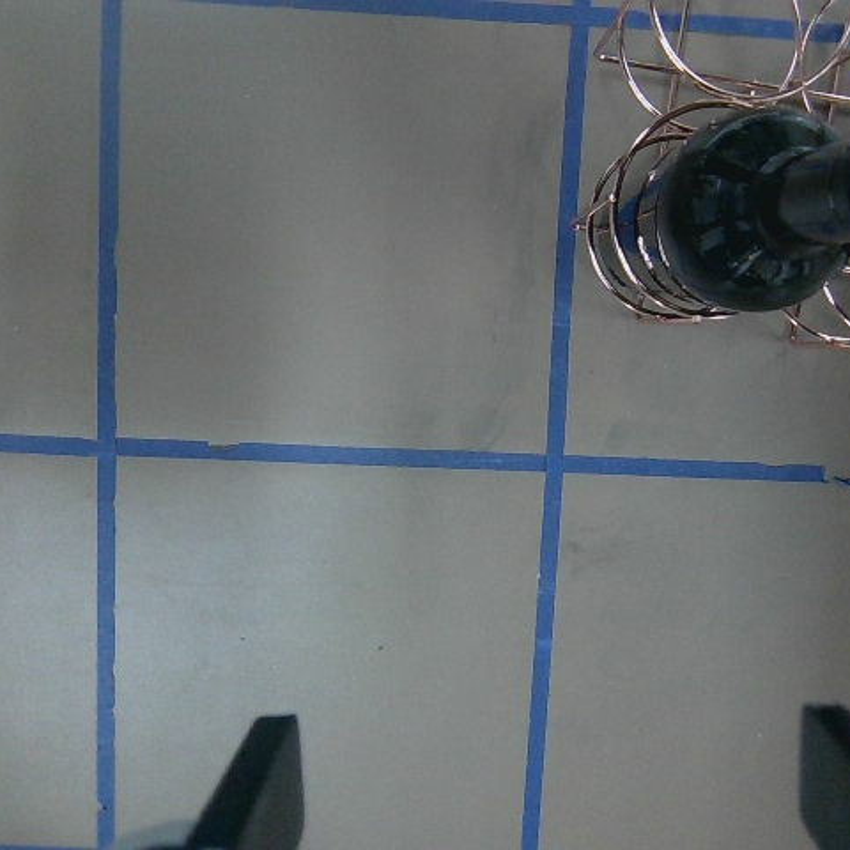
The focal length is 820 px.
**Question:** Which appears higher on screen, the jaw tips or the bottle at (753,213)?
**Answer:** The bottle at (753,213).

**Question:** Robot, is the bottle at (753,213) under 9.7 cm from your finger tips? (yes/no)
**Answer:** No.

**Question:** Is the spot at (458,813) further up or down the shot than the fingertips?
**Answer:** Down.

